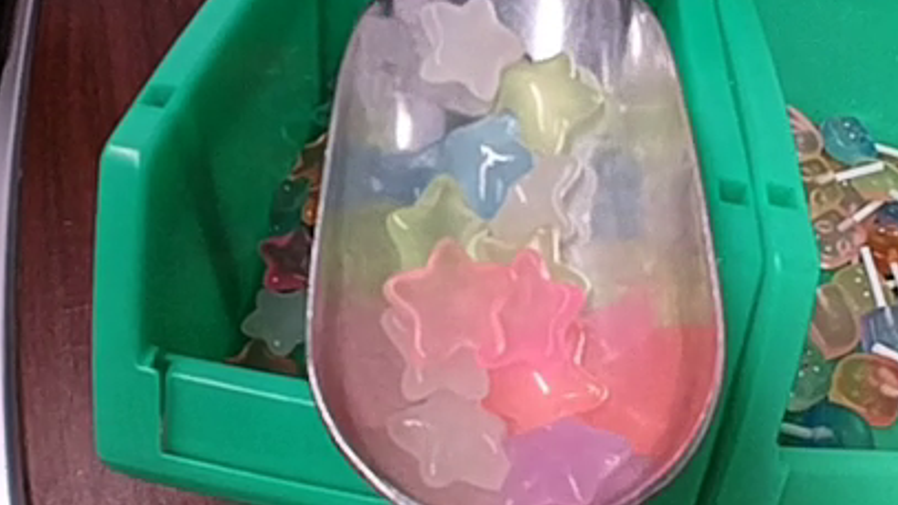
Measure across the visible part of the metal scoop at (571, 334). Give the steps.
Real span ≈ 5.6 cm
Edge pixels: (309, 334), (722, 334)
Apparent span = 722 − 309 = 413 px
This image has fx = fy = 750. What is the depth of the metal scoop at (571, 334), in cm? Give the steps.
Depth = focal length × real span / apparent span = 750 × 5.6 / 413 = 10.2 cm
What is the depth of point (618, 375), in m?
0.10
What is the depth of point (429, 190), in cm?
10.9
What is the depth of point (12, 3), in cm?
30.8
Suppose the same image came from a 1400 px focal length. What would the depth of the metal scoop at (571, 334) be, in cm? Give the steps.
Depth = focal length × real span / apparent span = 1400 × 5.6 / 413 = 19.0 cm
